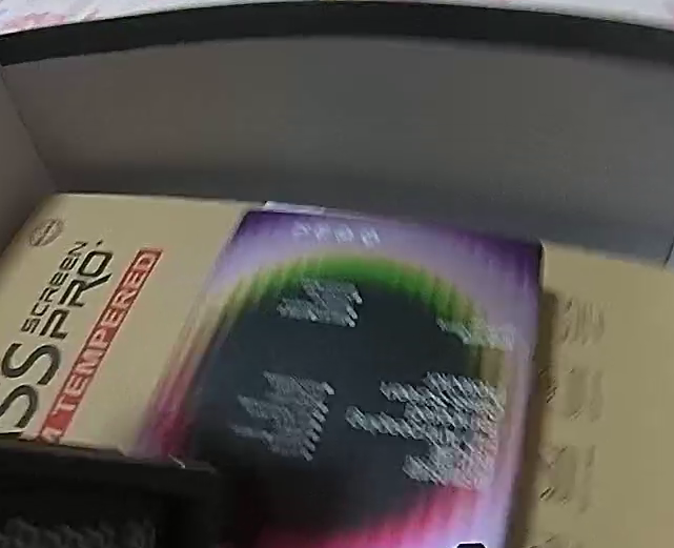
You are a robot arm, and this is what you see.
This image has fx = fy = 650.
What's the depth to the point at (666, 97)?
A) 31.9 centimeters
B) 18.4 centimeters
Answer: B) 18.4 centimeters
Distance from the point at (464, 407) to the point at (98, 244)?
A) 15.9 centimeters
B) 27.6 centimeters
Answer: A) 15.9 centimeters
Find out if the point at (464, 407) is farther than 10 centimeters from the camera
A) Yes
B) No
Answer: A) Yes
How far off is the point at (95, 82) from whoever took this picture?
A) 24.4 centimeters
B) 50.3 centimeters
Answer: A) 24.4 centimeters
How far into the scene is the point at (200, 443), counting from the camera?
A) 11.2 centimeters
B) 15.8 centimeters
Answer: B) 15.8 centimeters
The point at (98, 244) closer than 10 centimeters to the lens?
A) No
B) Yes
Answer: A) No
